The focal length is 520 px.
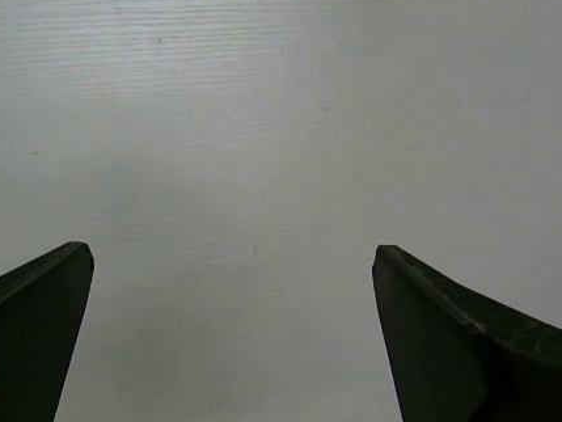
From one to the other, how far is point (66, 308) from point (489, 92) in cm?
39.7

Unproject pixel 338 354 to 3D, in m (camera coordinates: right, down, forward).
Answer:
(0.046, 0.117, 0.425)

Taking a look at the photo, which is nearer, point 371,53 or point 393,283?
point 393,283

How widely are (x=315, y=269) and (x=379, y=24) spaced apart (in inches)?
7.74

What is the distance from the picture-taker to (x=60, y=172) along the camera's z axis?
13.72 inches

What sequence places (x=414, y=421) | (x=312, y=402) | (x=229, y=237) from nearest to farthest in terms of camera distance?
(x=414, y=421) → (x=229, y=237) → (x=312, y=402)

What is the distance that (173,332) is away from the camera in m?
0.385

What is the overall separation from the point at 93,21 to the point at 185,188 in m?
0.131

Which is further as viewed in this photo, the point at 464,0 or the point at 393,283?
the point at 464,0

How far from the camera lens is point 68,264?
0.131m

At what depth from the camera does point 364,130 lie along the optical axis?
0.406 m

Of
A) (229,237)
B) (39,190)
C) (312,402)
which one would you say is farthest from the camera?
(312,402)

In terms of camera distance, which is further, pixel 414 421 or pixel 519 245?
pixel 519 245

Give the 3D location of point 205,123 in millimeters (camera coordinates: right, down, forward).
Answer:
(-56, -64, 372)

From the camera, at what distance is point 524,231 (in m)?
0.458

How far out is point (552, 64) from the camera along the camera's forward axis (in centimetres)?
44.5

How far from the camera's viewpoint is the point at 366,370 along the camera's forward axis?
1.424 ft

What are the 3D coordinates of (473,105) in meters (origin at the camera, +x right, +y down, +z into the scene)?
(0.158, -0.087, 0.430)

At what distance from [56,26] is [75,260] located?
260mm

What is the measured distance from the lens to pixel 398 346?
0.422ft

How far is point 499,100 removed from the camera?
43.6cm

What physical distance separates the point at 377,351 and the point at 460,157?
174 millimetres
